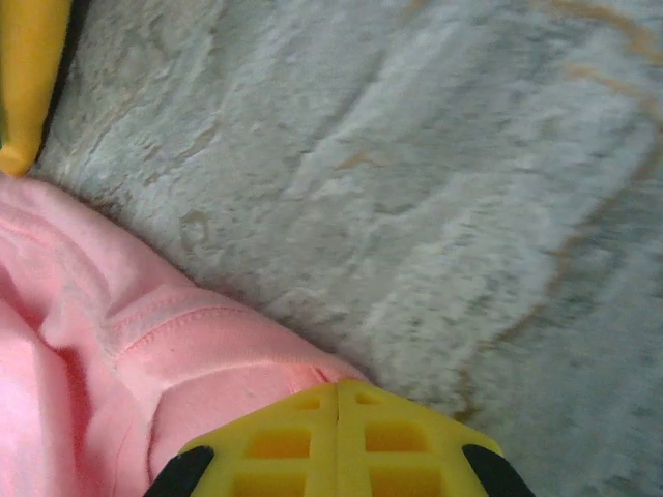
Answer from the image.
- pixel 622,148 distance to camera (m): 0.063
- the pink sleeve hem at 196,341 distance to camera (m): 0.105
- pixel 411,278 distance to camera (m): 0.085
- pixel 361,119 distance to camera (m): 0.086
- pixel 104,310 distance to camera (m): 0.123
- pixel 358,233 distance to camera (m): 0.090
